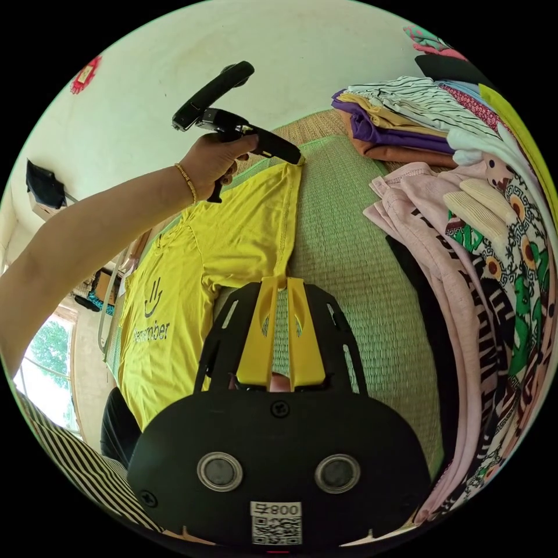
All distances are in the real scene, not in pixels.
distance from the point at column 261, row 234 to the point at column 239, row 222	8 centimetres
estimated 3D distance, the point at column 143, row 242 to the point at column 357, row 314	119 centimetres
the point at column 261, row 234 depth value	26 centimetres
